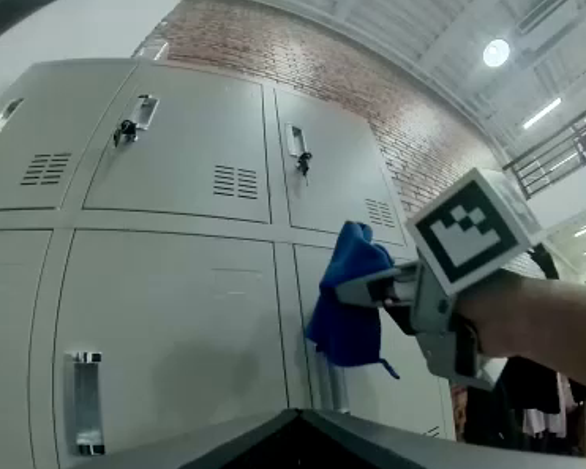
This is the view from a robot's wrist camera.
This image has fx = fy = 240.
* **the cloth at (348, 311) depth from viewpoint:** 0.246 m
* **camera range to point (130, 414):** 0.164 m
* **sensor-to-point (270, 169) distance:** 0.426 m
